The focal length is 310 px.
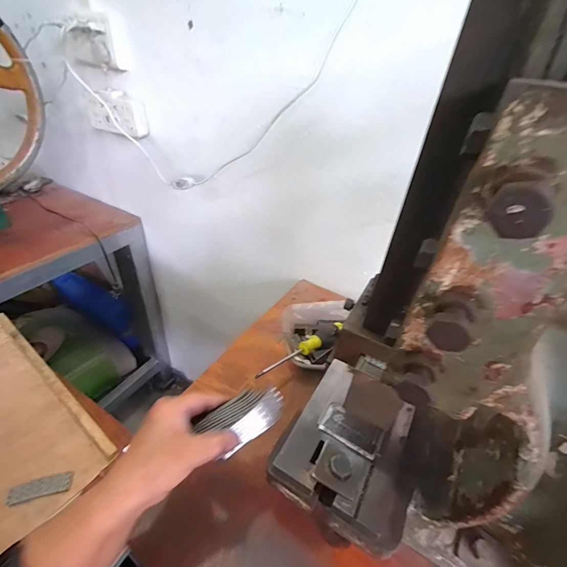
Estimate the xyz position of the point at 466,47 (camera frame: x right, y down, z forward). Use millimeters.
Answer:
(85, -110, 145)

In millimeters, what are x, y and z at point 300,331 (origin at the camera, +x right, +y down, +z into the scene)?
(29, 84, 541)

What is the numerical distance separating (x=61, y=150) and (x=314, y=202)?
78.8 centimetres

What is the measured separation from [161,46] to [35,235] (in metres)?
0.521

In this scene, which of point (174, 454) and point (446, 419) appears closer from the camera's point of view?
point (174, 454)

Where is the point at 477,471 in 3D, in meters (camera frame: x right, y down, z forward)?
(0.166, 0.161, 0.267)

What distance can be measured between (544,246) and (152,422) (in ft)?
0.975

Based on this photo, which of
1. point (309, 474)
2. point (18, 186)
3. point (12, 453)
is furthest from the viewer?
point (18, 186)

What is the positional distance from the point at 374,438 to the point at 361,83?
49.6 centimetres

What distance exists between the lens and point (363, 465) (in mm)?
291

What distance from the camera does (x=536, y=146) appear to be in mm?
107

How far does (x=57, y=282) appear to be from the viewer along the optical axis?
1.146m

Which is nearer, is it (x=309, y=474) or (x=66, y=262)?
(x=309, y=474)

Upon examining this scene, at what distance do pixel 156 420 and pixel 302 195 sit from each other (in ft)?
1.726

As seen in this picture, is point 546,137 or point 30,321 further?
point 30,321

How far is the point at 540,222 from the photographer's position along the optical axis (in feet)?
0.312

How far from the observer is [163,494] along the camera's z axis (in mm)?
253

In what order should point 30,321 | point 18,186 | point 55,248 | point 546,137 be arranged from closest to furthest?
point 546,137 < point 55,248 < point 18,186 < point 30,321

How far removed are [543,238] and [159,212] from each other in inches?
33.91

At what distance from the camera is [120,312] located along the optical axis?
1173 millimetres

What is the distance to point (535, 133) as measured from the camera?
106 millimetres

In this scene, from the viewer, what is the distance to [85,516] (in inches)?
9.30

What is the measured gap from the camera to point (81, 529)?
0.232m
